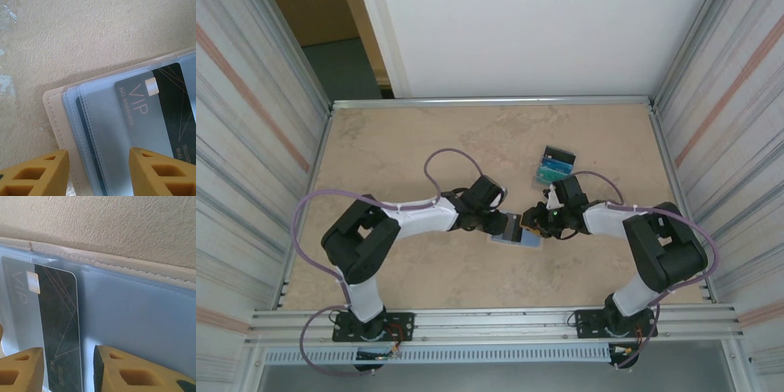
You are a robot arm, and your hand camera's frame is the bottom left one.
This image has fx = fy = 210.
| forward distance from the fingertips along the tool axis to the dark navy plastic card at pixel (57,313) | 1.8 centimetres. |
